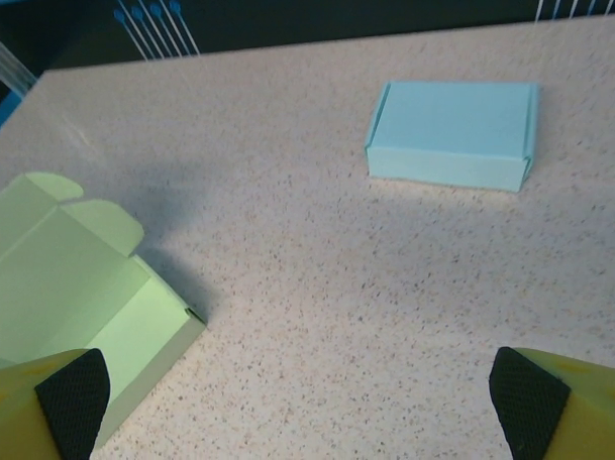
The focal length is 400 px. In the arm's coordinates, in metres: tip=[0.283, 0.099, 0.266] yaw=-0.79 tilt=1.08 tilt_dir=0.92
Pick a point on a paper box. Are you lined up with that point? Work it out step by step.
Paper box: pixel (60, 283)
Where the gripper would land if it went straight down: (387, 454)
Offset right in the picture ≈ -0.273 m
Offset up in the picture ≈ 0.135 m
Picture right, in the arm's axes = (cos(yaw), sin(yaw)) = (cos(-0.79), sin(-0.79)) = (0.704, -0.710)
Picture up, in the arm's axes = (-sin(yaw), cos(yaw)) = (0.710, 0.704)
Move = offset right · picture right + offset up · picture up = -0.273 · (0.704, -0.710) + 0.135 · (0.710, 0.704) = (-0.096, 0.289) m
New position = tip + move = (0.283, 0.099) + (-0.096, 0.289) = (0.187, 0.388) m
Length of the move = √((-0.096)² + 0.289²) = 0.305 m
Lined up (within 0.02 m)? 0.305 ≥ 0.02, so no
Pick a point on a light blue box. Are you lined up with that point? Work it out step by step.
Light blue box: pixel (438, 132)
Where the gripper would land if it went straight down: (387, 454)
Offset right in the picture ≈ 0.091 m
Offset up in the picture ≈ 0.271 m
Picture right, in the arm's axes = (cos(yaw), sin(yaw)) = (cos(-0.79), sin(-0.79)) = (0.704, -0.710)
Picture up, in the arm's axes = (-sin(yaw), cos(yaw)) = (0.710, 0.704)
Move = offset right · picture right + offset up · picture up = 0.091 · (0.704, -0.710) + 0.271 · (0.710, 0.704) = (0.256, 0.126) m
New position = tip + move = (0.283, 0.099) + (0.256, 0.126) = (0.539, 0.225) m
Length of the move = √(0.256² + 0.126²) = 0.285 m
Lined up (within 0.02 m)? 0.285 ≥ 0.02, so no
